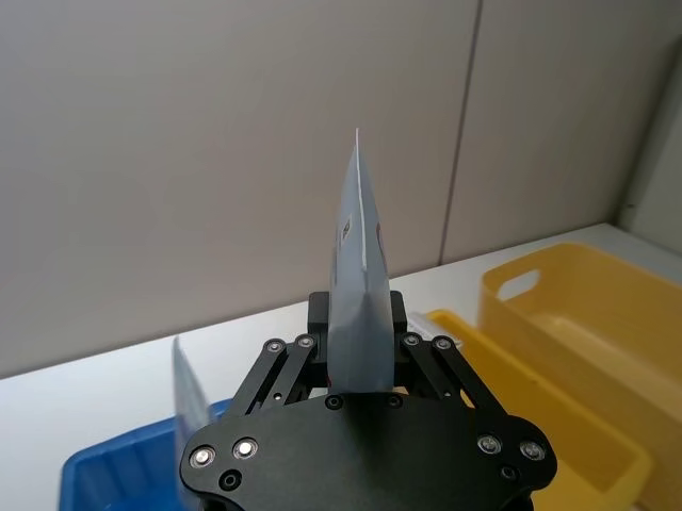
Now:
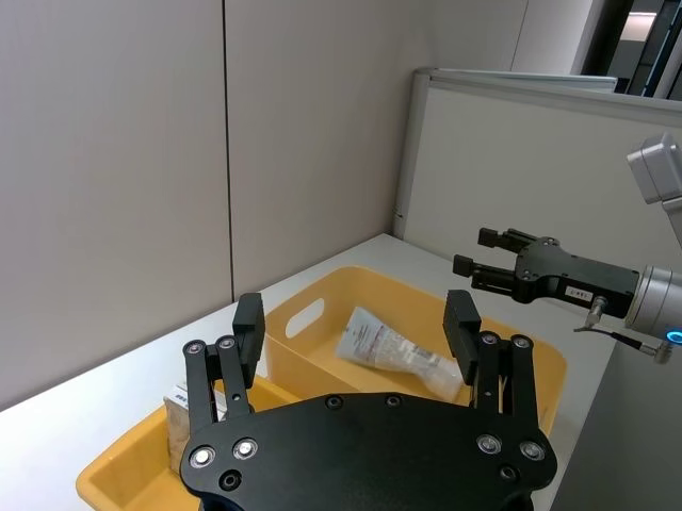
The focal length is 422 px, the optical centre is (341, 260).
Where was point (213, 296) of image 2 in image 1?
[419, 256]
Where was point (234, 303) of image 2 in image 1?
[442, 267]
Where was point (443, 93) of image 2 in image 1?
out of view
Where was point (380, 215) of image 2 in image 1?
[605, 203]
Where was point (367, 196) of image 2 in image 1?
[594, 179]
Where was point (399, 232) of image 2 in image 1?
[625, 223]
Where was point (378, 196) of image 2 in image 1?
[607, 180]
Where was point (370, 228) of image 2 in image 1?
[591, 215]
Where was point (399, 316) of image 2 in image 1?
[623, 304]
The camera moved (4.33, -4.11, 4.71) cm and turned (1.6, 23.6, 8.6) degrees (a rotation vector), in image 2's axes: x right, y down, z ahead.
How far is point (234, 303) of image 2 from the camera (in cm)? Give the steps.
Same point in image 1: (442, 267)
Lens distortion: small
Without the rotation = (442, 267) rotated by (-1.6, -23.6, -8.6) degrees = (267, 277)
Disparity in x = 267 - 234 = 33 px
Pixels from centre = 267 - 341 = -74 px
Depth = (focal length × move right - pixels from centre × move ahead) / disparity = (422 × 4.33 - (-74) × 4.71) / 33 = (1827.26 - (-348.54)) / 33 = 2175.8 / 33 = 65.9 cm
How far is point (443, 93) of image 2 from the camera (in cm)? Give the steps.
Same point in image 1: out of view, so can't triangulate
Depth by eye ≈ 77.3 cm
